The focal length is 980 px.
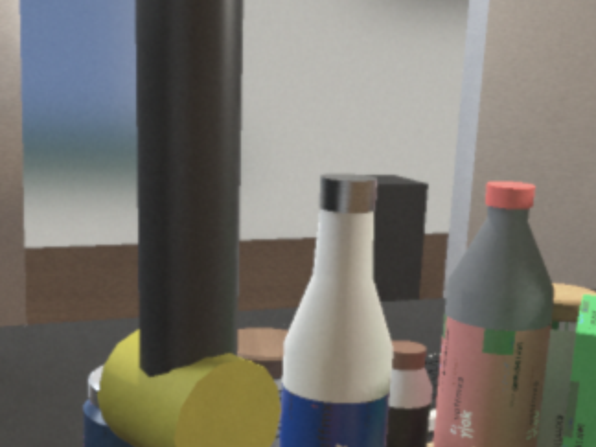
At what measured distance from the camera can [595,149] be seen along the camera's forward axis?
2.225 m

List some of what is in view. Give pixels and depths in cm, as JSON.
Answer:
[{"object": "bottle", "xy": [495, 341], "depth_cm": 61.9}]

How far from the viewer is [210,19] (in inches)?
15.76

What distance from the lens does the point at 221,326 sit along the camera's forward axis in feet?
1.406

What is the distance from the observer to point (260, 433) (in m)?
0.441
